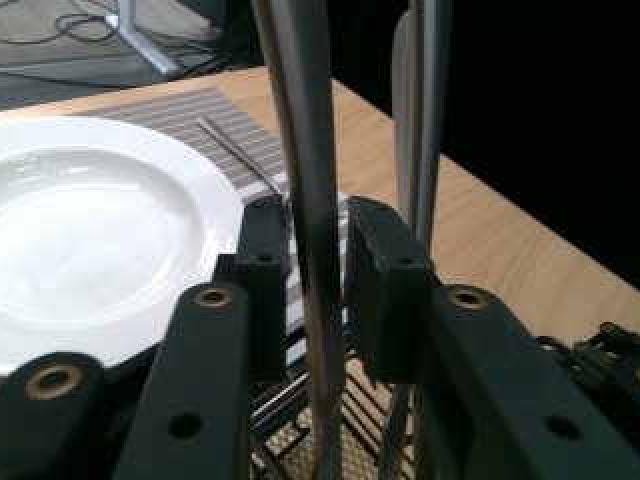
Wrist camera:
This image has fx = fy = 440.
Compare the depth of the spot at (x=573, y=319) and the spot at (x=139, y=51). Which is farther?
the spot at (x=139, y=51)
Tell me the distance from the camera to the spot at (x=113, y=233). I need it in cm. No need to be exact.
28 cm
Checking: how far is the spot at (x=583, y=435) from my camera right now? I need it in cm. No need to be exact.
5 cm
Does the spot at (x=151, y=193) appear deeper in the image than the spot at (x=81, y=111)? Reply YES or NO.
NO
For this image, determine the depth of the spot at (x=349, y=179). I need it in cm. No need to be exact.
43 cm
